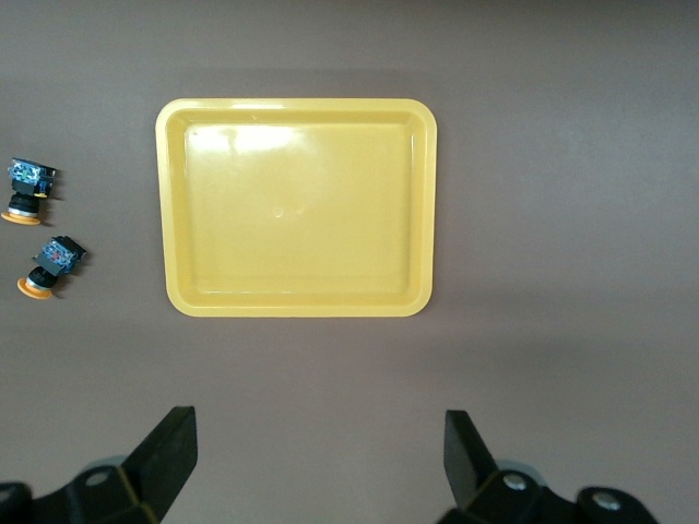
- Tell me the distance from the viewpoint to the point at (510,57). In meters, please. Reply in plain English.
- The point at (510,57) sits 0.510 metres from the camera.
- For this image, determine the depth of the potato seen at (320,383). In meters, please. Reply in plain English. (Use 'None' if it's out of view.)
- None
- What distance is the point at (327,246) from the camera at in meters? Reply in plain English.
- The point at (327,246) appears at a camera distance of 0.547 metres.
